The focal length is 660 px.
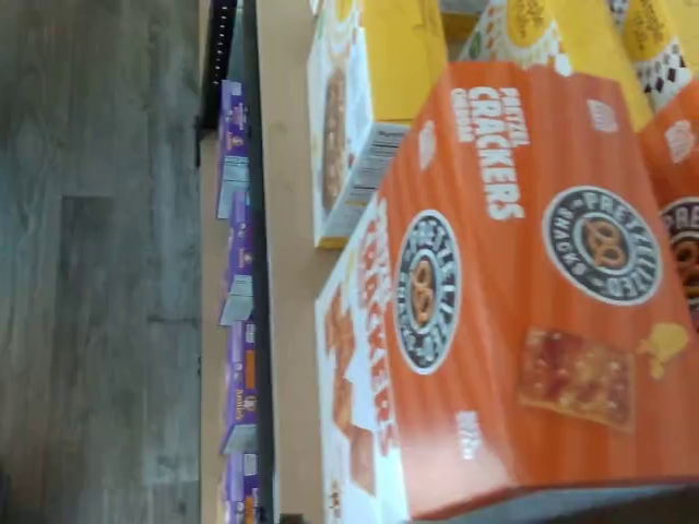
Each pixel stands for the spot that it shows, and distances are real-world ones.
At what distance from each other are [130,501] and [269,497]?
695 mm

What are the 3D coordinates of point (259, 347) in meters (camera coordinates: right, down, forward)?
(-0.067, 0.049, 0.440)

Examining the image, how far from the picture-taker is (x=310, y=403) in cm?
37.9

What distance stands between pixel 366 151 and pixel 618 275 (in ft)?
0.53

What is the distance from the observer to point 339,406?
32.8cm

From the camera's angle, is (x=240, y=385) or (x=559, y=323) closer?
(x=559, y=323)

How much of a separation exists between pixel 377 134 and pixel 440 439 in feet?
0.53

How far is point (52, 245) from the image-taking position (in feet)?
3.68

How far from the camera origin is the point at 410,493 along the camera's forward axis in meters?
0.23

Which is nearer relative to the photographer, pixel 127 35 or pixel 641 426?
pixel 641 426

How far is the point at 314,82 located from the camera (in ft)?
1.49

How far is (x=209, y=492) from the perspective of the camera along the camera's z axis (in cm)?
95.7

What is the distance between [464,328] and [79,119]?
1224 mm

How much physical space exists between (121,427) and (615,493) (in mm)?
957

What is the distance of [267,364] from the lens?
16.30 inches

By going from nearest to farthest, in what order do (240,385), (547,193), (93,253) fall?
(547,193) → (240,385) → (93,253)

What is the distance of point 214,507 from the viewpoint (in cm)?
94.3

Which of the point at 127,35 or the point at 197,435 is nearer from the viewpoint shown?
the point at 197,435

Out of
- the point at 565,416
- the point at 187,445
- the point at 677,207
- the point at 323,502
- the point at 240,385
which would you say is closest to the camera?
the point at 565,416

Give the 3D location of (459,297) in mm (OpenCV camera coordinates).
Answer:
(30, 7, 199)

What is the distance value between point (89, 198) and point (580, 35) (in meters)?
1.00

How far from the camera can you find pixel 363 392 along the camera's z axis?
0.29 m

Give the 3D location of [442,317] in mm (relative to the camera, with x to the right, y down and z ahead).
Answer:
(27, 14, 210)
